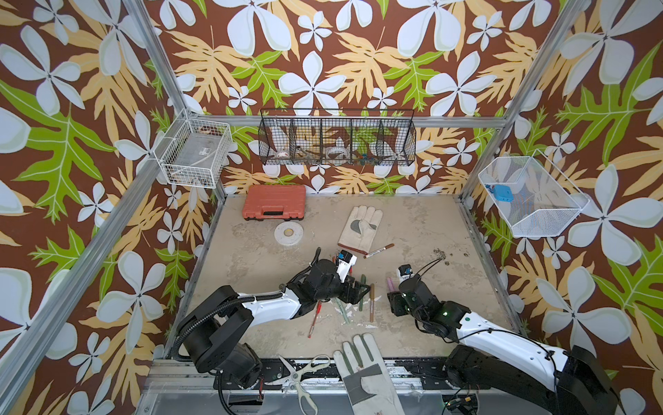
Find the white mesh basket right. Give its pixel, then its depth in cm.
(535, 200), 82.7 cm
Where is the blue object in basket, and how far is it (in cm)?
(502, 193), 87.2 cm
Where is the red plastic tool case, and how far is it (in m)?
(263, 202), 1.160 m
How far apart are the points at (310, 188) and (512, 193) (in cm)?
81.5
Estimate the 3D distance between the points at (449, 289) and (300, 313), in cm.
59.1
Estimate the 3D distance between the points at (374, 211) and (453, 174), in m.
0.41
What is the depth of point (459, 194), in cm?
125.4
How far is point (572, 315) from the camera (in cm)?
69.8
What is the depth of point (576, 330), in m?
0.69
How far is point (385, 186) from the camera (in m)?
1.23
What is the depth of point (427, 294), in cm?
64.1
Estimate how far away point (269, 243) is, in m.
1.06
